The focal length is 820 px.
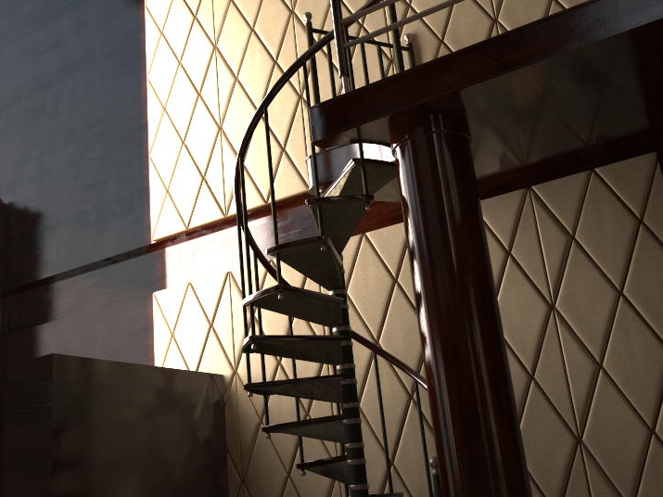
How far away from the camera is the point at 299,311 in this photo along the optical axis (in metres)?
3.57

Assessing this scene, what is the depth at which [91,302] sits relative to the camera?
18.0ft

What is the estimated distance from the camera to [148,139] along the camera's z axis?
17.9 feet

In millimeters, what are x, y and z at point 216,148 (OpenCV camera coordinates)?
(-715, -620, 5068)

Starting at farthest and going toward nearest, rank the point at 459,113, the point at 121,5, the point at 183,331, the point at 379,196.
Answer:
1. the point at 121,5
2. the point at 183,331
3. the point at 379,196
4. the point at 459,113

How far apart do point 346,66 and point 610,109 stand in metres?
1.09

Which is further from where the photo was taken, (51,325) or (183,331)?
(51,325)

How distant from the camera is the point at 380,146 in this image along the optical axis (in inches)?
145

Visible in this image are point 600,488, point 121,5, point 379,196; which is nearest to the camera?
point 600,488

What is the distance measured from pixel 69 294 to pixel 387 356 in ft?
8.68

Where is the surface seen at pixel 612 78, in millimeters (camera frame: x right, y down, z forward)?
(1053, -639, 3096)

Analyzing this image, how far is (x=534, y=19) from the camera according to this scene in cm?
412

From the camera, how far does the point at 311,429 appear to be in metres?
3.64

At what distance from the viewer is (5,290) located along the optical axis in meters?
5.90

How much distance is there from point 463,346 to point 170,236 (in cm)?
267

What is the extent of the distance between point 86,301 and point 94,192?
2.47 feet

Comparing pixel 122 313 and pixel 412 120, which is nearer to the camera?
pixel 412 120

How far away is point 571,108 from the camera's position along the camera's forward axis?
331cm

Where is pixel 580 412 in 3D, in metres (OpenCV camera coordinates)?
(1.07, 0.70, 3.63)

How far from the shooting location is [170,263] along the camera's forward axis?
5.20 meters

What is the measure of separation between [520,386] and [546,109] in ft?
4.17

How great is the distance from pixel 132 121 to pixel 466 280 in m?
3.29

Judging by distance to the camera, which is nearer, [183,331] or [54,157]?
[183,331]
